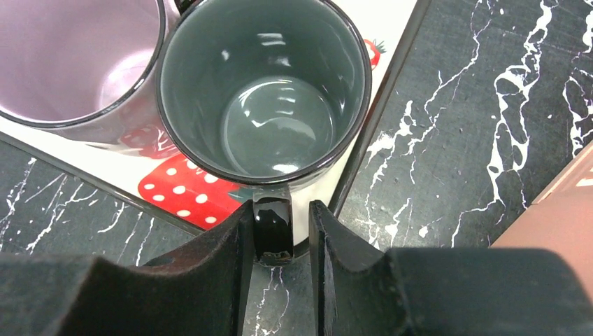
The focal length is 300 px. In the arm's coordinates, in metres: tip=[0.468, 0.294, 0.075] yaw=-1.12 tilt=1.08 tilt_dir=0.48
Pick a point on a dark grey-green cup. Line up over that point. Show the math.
Dark grey-green cup: at (264, 80)
Going straight down, the gripper lands at: (281, 207)
Gap right in the picture ≈ -0.010 m
Gap up in the picture ≈ 0.071 m
Picture right, in the arm's axes = (cos(yaw), sin(yaw)) = (cos(-1.12), sin(-1.12)) = (0.436, -0.900)
Picture up, in the arm's axes = (-sin(yaw), cos(yaw)) = (0.900, 0.436)
Move = gap right * picture right + gap up * picture up = -0.010 * (0.436, -0.900) + 0.071 * (0.900, 0.436) = (0.060, 0.040) m
New position = tip + move = (0.468, 0.294) + (0.060, 0.040) = (0.528, 0.334) m
Distance to move = sqrt(0.060^2 + 0.040^2) = 0.072 m
Lined up before the move (within 0.02 m)? 0.072 >= 0.02, so no
